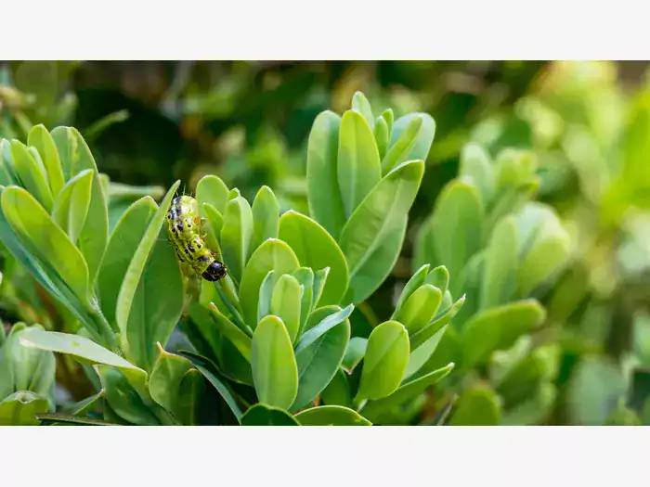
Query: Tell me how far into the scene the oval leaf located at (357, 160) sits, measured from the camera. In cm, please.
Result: 16.1 cm
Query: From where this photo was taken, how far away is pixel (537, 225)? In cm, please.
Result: 20.8 cm
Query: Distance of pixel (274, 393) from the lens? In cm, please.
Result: 15.4 cm
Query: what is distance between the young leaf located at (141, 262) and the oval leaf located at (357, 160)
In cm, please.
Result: 3.6 cm
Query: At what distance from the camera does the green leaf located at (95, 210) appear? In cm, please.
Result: 15.6 cm
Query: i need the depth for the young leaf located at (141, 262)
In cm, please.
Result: 15.3 cm
